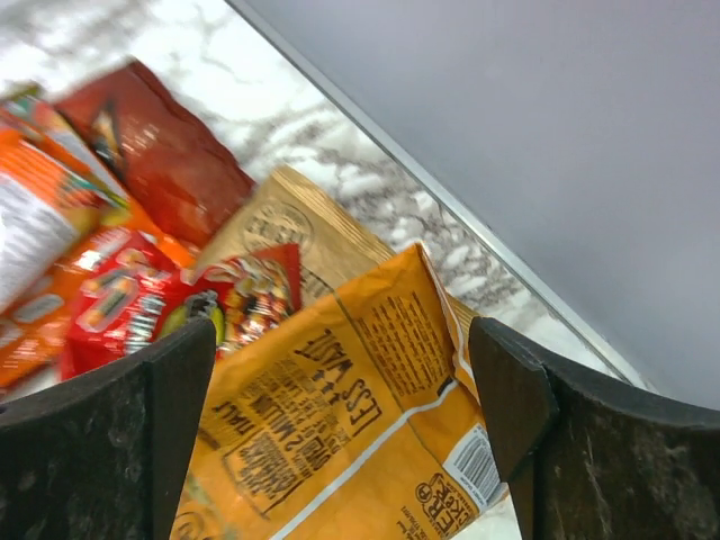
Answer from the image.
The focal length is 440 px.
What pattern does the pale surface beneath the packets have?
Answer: A grey-and-white marbled pattern
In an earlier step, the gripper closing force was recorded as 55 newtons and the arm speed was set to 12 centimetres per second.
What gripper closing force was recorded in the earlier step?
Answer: The recorded gripper closing force was 55 newtons.
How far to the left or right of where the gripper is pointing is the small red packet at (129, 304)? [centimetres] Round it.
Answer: 9cm left.
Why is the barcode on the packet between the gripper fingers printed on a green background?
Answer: The barcode is printed on a white background, not a green one.
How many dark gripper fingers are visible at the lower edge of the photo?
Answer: Two
